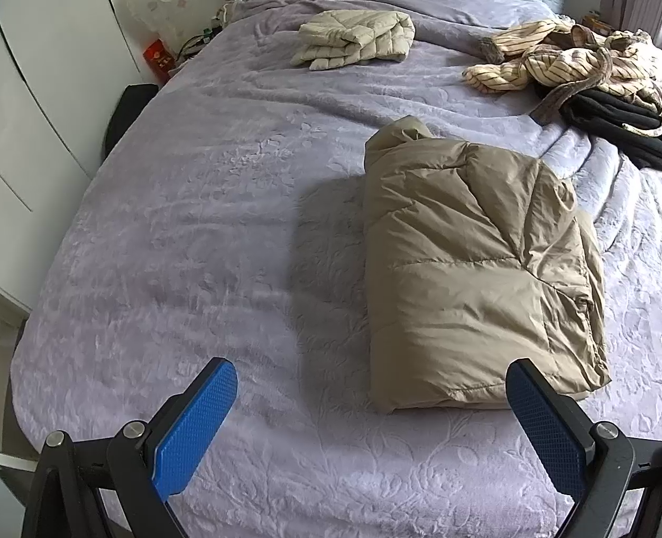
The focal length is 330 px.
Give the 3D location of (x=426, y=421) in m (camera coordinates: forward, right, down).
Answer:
(0.324, 0.102, 0.171)

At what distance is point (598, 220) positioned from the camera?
421 mm

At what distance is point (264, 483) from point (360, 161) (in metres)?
0.50

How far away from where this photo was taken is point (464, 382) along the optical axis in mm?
270

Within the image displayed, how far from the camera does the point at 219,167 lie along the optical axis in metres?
0.59

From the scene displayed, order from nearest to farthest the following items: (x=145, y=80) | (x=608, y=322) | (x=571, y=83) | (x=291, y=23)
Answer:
(x=608, y=322) < (x=571, y=83) < (x=291, y=23) < (x=145, y=80)

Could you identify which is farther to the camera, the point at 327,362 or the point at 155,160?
the point at 155,160

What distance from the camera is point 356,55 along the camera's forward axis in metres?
0.70

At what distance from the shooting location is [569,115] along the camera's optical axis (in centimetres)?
52.8

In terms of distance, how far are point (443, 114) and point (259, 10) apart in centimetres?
96.0

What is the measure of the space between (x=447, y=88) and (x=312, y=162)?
15.43 inches

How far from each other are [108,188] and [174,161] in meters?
0.19

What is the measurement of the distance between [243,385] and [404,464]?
0.20 meters

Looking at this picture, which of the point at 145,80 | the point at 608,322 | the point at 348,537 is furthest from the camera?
the point at 145,80

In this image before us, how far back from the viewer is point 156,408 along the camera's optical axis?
0.35m

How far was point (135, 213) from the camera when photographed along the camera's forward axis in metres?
0.56

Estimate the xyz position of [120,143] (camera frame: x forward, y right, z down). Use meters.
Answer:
(0.712, -0.591, -0.334)

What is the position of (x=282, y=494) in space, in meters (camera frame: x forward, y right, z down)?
(0.291, -0.060, 0.244)

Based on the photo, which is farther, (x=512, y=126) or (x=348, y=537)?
(x=512, y=126)

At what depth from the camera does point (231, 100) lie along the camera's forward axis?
0.74m

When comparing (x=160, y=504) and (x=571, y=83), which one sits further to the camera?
(x=571, y=83)

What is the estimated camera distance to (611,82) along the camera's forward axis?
0.46 m

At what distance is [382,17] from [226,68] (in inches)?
19.88
